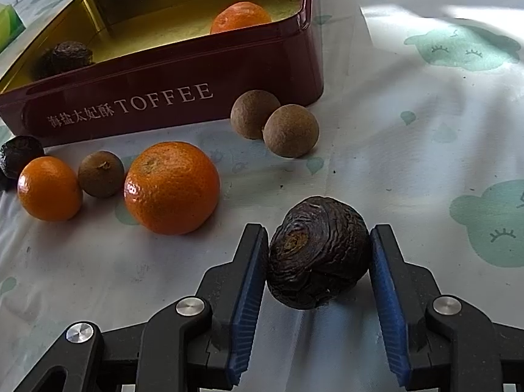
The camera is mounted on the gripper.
(1) Any idea how far the dark wrinkled passion fruit at 319,260 is from the tin at 174,98 in m? Round it. Answer in JSON.
Solution: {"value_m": 0.13}
(2) Which lies at a shorter distance from the camera: the dark wrinkled passion fruit at 319,260 or the tin at 174,98? Answer in JSON.
Solution: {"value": "dark wrinkled passion fruit"}
(3) Can you estimate how wide the dark wrinkled passion fruit at 319,260 actually is in m? Round it. Answer in JSON.
Solution: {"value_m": 0.03}
